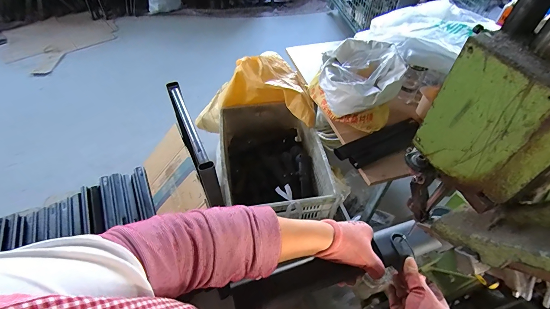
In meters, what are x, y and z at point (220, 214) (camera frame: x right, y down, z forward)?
(-0.066, 0.073, 0.343)

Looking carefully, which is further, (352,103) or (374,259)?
(352,103)

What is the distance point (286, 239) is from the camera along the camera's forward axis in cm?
38.2

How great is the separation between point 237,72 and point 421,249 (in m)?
1.14

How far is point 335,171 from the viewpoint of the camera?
1712 millimetres

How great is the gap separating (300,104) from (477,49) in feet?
3.95

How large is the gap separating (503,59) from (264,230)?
0.28 metres

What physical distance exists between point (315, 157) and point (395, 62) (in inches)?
27.79

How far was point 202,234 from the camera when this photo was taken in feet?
1.04

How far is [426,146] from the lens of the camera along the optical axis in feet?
0.95

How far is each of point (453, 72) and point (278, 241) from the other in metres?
0.26

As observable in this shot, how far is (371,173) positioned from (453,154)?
0.62 meters

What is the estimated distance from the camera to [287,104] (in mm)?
1446

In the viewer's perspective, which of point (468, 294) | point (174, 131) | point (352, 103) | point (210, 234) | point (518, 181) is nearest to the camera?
point (518, 181)

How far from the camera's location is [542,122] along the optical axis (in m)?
0.19

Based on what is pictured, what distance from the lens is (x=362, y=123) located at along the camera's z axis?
0.95 metres

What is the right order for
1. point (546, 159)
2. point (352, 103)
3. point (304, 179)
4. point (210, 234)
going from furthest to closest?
point (304, 179) > point (352, 103) > point (210, 234) > point (546, 159)

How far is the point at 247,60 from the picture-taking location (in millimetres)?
1357

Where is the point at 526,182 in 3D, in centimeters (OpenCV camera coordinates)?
(18.4, 2.1, 20.8)

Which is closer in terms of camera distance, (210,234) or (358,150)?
(210,234)

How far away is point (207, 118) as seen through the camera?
1.73 m

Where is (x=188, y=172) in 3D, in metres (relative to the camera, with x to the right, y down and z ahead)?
(-0.345, 0.073, 1.135)

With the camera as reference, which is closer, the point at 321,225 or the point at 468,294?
the point at 321,225
